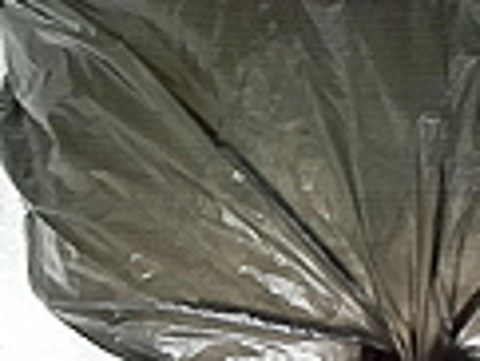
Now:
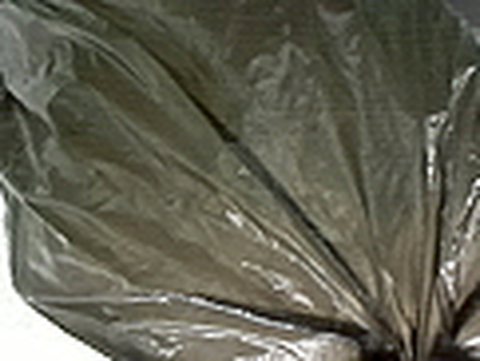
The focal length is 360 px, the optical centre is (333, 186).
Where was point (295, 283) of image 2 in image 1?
[294, 287]
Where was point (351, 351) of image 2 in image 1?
[351, 352]
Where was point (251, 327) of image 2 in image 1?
[251, 331]
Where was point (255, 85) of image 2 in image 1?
[244, 86]
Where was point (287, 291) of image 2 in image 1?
[286, 295]
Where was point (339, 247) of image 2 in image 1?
[335, 251]
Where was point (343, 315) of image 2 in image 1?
[342, 318]
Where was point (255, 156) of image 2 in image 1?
[247, 160]
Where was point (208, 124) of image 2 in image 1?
[199, 128]
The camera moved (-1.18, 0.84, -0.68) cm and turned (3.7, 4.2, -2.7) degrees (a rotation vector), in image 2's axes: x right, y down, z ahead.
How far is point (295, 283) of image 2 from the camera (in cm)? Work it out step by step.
In image 1: (294, 287)
Lens distortion: small
Corrected for the turn = (294, 287) rotated by (-3.7, -4.2, 2.7) degrees = (260, 311)
Parallax in x = 260 - 295 = -35 px
Pixels from centre = 260 - 333 = -73 px
Depth = (focal length * move right - pixels from centre * move ahead) / parallax = (360 * (-1.18) - (-73) * (-0.68)) / (-35) = (-424.8 - 49.64) / (-35) = -474.44 / (-35) = 13.6 cm
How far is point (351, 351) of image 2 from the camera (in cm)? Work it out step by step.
In image 1: (351, 352)
Lens distortion: small
Corrected for the turn = (351, 352) rotated by (-3.7, -4.2, 2.7) degrees = (316, 381)
Parallax in x = 316 - 351 = -35 px
Pixels from centre = 316 - 333 = -17 px
Depth = (focal length * move right - pixels from centre * move ahead) / parallax = (360 * (-1.18) - (-17) * (-0.68)) / (-35) = (-424.8 - 11.56) / (-35) = -436.36 / (-35) = 12.5 cm
